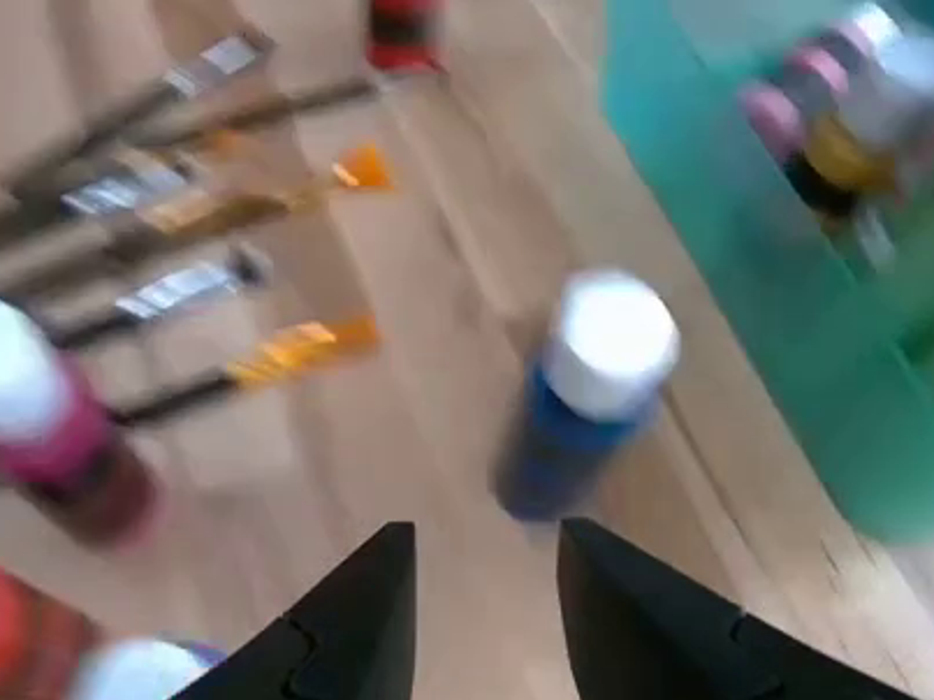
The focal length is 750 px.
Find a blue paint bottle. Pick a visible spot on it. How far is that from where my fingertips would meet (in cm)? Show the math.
Where the fingertips would meet: at (500, 546), depth: about 10.9 cm
Blue paint bottle: at (589, 402), depth: about 17.6 cm
Ahead = object depth - fingertip depth = 17.6 - 10.9 = 6.7 cm
Right of the fingertips: about 2.8 cm
Down from the fingertips: about -2.2 cm
Distance = sqrt(ahead^2 + right^2 + down^2) = sqrt(6.7^2 + 2.8^2 + (-2.2)^2) = 7.6 cm
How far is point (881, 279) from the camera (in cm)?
22.0
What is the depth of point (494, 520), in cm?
25.3
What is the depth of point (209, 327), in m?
0.277
